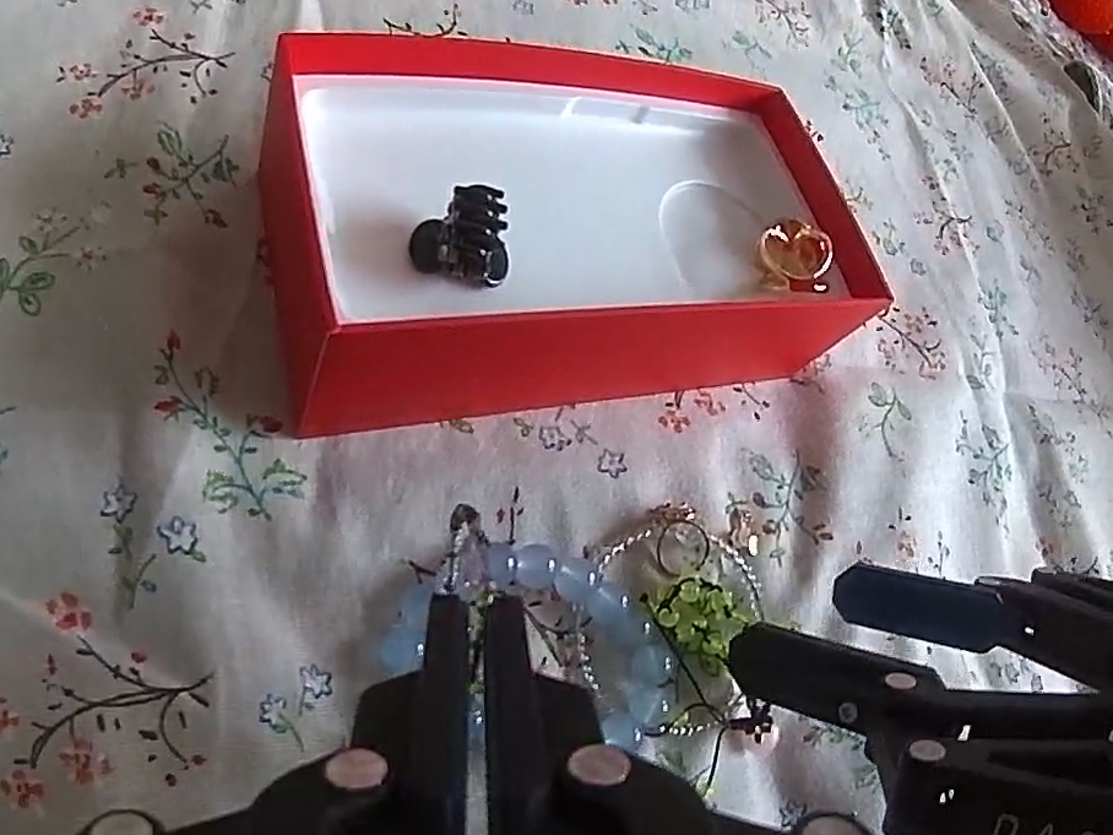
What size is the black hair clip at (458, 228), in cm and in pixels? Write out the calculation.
Physical size ≈ 2.2 cm
Endpoints: (458, 186), (458, 278)
Size in pixels = 278 - 186 = 92 px
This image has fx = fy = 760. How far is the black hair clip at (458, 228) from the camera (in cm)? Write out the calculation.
Distance from the camera = focal length × physical size / size in pixels = 760 × 2.2 / 92 = 18.2 cm
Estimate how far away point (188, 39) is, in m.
0.220
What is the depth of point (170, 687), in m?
0.154
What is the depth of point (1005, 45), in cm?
44.8
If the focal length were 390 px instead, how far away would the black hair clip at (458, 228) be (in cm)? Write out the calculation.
Distance from the camera = focal length × physical size / size in pixels = 390 × 2.2 / 92 = 9.3 cm
